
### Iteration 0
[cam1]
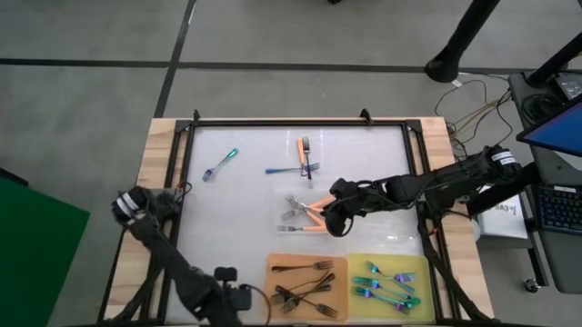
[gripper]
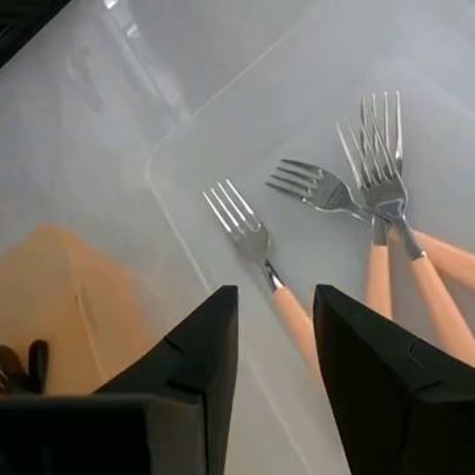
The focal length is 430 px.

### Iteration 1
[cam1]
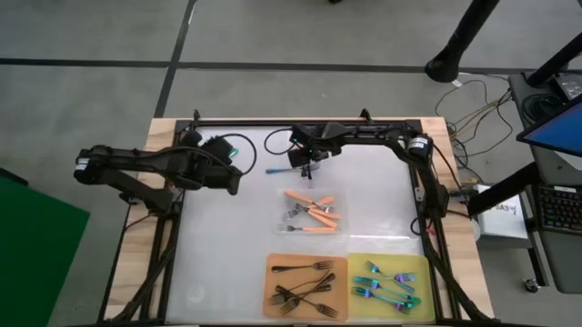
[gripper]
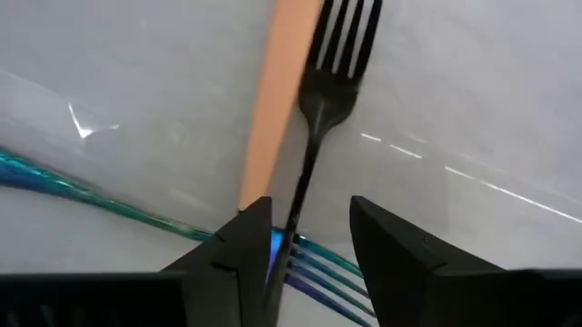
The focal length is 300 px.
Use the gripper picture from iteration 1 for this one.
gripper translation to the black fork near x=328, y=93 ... 1 centimetre right, 4 centimetres up, 4 centimetres forward
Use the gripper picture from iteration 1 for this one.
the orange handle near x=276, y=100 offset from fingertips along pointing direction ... 3 centimetres
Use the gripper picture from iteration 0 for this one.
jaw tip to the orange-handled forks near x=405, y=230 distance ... 15 centimetres
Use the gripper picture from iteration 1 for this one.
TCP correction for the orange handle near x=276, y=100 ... 2 centimetres left, 4 centimetres up
